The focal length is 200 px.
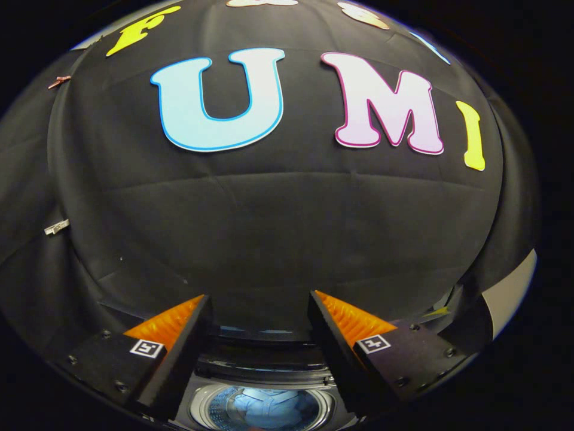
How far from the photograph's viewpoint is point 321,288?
1.917 ft

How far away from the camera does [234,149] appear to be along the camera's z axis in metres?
0.40

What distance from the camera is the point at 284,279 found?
0.55 meters

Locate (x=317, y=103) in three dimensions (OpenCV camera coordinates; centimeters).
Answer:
(7.7, -28.7, 37.2)

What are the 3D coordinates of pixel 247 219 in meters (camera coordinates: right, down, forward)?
(-0.095, 0.010, 0.466)

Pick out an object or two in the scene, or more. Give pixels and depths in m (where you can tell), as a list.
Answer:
- small silver metal clip [56, 226]
- black cloth booth wall [255, 239]: 0.490 m

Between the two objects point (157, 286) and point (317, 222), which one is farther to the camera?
point (157, 286)

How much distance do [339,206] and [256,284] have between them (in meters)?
0.35

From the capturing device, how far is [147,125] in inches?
13.26

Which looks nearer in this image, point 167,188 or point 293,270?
point 167,188

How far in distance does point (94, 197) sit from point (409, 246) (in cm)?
101.4

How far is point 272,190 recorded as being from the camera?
1.458 ft

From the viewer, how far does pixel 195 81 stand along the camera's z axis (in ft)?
1.03

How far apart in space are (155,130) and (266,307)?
2.290 ft

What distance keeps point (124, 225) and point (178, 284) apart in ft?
0.92

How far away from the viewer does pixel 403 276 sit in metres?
0.60

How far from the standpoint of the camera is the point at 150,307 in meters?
0.58

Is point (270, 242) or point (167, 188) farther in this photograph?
point (270, 242)
